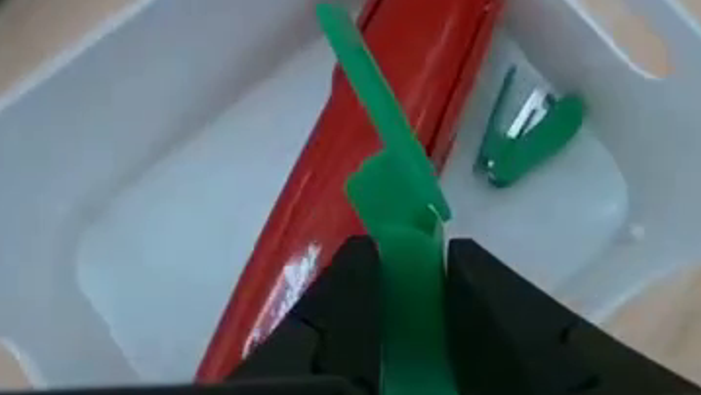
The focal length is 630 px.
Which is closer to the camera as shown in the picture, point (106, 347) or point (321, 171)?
point (321, 171)

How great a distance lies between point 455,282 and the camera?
9.1 cm

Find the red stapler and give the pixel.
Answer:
(358,153)

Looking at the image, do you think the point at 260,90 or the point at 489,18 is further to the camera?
the point at 260,90

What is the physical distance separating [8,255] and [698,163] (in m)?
0.197

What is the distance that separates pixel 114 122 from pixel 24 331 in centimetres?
6.5

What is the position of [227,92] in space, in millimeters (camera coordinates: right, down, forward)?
(-43, -37, 224)

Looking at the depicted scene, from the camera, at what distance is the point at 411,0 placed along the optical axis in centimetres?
18.7

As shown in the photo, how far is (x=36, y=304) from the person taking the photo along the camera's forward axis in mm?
193

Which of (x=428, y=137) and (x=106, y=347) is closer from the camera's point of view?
(x=428, y=137)

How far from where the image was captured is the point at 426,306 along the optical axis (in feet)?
0.318

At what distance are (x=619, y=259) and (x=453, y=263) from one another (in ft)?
0.418

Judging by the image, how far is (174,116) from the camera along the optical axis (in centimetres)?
21.4

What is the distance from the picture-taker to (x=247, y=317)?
16.6 centimetres

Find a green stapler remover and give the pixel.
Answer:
(399, 219)

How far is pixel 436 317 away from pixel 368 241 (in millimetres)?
16

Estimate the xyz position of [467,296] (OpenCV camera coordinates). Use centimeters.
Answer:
(1.6, 1.3, 8.5)

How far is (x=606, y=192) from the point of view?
219 mm

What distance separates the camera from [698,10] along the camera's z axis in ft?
0.747
